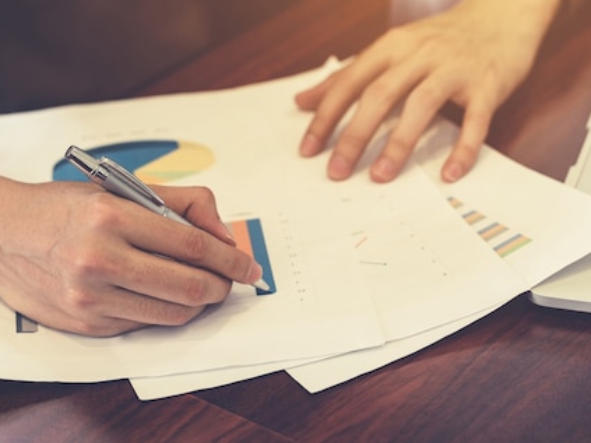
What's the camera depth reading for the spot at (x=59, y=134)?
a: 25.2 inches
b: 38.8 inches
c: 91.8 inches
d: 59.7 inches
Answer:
b
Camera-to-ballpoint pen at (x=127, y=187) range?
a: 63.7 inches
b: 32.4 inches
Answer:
b
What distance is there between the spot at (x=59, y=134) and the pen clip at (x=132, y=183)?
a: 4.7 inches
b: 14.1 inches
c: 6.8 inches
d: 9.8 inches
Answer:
c
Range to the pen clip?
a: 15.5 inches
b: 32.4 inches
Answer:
b
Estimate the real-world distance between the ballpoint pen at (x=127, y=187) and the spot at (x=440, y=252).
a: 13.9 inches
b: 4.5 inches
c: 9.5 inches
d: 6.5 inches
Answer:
d
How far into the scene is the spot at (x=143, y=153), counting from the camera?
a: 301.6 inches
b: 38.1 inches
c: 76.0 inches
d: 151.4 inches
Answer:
b
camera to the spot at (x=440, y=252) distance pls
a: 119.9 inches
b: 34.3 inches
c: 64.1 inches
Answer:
b
